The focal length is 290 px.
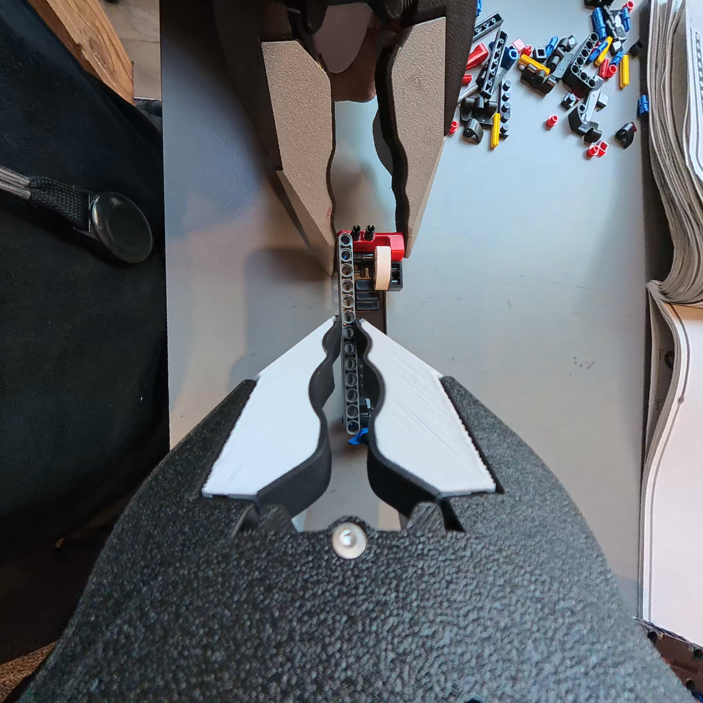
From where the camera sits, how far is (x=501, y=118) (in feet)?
0.687

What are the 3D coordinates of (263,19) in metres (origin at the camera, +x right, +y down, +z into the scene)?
(-0.031, -0.116, 0.103)

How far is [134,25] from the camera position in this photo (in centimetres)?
81.6

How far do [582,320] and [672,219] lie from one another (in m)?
0.095

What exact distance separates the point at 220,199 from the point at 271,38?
3.58 inches

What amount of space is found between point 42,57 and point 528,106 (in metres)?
0.283

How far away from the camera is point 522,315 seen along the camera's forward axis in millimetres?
208

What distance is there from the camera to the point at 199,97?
180mm

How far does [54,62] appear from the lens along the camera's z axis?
0.133m

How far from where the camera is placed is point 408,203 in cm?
15.6

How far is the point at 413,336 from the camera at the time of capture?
7.67 inches

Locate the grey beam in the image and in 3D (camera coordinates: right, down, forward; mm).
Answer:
(346, 281), at (-3, -37, 155)

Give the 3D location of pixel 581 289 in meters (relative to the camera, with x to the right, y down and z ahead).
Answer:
(0.168, -0.045, 0.216)

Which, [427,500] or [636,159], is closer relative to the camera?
[427,500]

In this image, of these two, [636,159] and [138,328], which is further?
[636,159]

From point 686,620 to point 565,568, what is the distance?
30.6cm

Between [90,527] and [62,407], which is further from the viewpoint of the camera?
[90,527]

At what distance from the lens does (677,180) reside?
0.208 m
